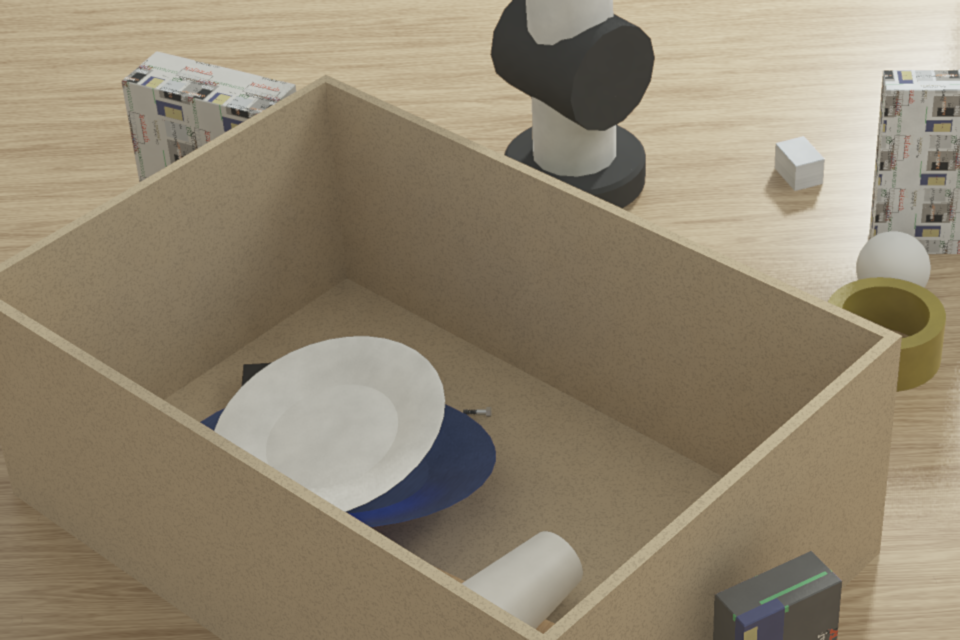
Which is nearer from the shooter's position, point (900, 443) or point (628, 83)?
point (900, 443)

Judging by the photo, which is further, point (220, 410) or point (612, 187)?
point (612, 187)

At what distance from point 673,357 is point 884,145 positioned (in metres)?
0.345

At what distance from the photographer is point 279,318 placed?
1897 millimetres

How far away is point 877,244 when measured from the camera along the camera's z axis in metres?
1.852

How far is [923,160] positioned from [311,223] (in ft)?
1.846

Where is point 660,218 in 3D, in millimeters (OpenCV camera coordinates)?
(177, -99, 2008)

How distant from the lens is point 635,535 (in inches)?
65.21

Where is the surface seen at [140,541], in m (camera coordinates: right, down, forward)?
(-0.266, 0.173, 1.605)

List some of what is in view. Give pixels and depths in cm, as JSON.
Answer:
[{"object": "block", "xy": [799, 163], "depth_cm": 201.9}]

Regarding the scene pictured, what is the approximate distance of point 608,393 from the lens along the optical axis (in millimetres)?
1758

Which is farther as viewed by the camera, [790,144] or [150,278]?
[790,144]

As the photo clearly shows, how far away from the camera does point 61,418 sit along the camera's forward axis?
1593mm

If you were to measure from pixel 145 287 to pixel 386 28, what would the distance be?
2.230 feet

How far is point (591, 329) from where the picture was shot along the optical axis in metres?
1.730

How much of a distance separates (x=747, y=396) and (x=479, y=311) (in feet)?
0.972

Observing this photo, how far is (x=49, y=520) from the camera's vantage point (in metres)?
1.708

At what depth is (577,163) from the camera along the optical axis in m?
2.001
